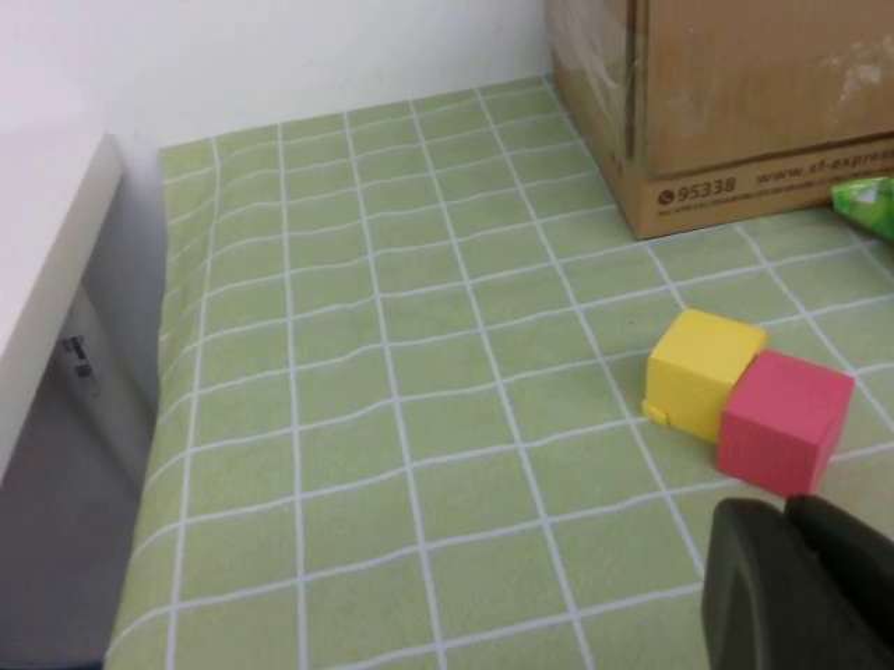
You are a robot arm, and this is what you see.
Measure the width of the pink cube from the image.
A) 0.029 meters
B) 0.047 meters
B

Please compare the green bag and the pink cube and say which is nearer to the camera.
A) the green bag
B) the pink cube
B

